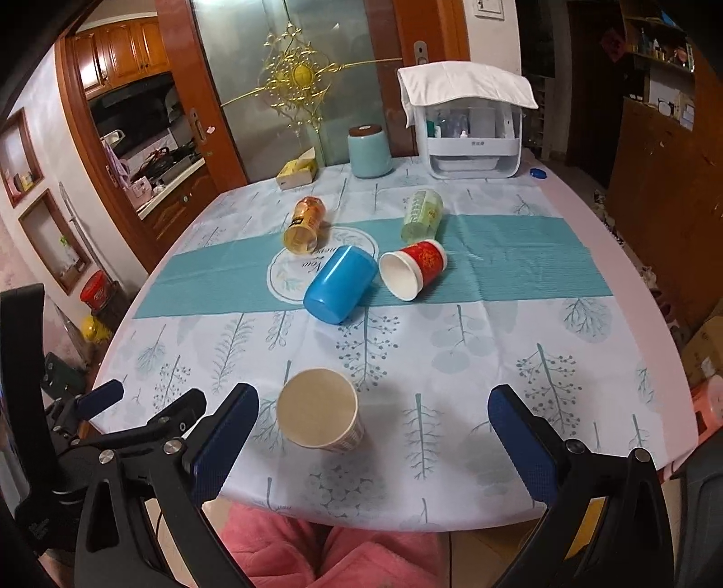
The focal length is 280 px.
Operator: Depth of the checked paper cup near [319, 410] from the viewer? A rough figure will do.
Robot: about 23 cm
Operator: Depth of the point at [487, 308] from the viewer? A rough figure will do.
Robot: about 37 cm
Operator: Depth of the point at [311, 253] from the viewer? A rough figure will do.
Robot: about 51 cm
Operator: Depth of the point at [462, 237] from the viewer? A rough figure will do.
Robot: about 48 cm
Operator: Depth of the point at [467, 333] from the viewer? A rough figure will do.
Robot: about 35 cm
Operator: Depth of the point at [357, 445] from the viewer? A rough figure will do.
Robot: about 28 cm
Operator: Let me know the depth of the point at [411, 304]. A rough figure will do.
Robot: about 39 cm
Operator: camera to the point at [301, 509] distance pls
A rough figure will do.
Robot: about 24 cm
